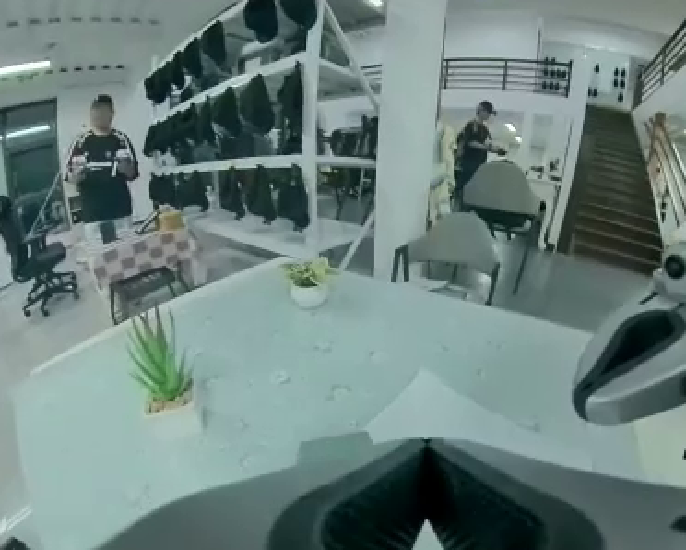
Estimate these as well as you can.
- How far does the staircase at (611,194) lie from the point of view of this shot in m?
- 2.31 m
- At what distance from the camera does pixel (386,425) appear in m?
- 0.26 m
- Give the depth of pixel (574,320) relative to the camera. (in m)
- 1.35 m
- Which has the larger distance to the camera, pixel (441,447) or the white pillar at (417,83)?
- the white pillar at (417,83)
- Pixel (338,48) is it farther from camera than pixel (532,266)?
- nope
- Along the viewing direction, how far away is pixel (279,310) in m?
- 0.50 m
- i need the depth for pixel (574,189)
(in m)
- 2.20 m
